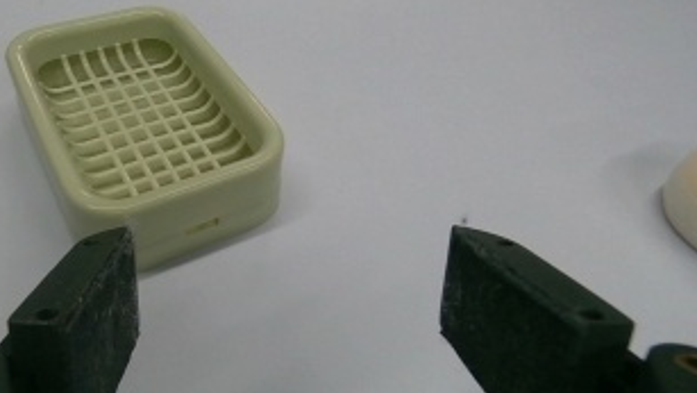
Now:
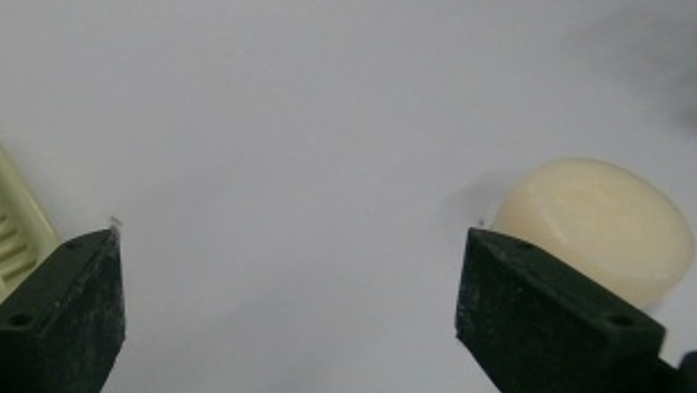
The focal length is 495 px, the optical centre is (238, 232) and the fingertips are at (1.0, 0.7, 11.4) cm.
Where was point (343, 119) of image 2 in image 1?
[504, 84]
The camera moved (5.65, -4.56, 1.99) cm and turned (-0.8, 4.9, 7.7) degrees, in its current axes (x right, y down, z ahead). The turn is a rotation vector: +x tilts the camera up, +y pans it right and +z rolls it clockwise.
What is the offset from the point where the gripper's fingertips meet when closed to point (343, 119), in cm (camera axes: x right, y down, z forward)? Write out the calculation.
Match in image 1: (504, 84)
Lens distortion: small
Without the rotation = (504, 84) rotated by (0.8, -4.9, -7.7) degrees = (431, 52)
Shift in x = 431 - 343 = 88 px
Pixels from centre = 431 - 238 = 193 px
Depth = (focal length * move right - pixels from centre * move ahead) / shift = (495 * 5.65 - 193 * 1.99) / 88 = (2796.75 - 384.07) / 88 = 2412.68 / 88 = 27.4 cm
Right of the camera = (x - centre x) * depth / focal length = (343 - 238) * 27.4 / 495 = 5.8 cm
Down from the camera = (y - centre y) * depth / focal length = (119 - 232) * 27.4 / 495 = -6.3 cm
From the fingertips = (right, down, depth) - fingertips = (5.8, -6.3, 27.4) - (1.0, 0.7, 11.4) = (4.8, -7.0, 16.0) cm
Between the fingers? no
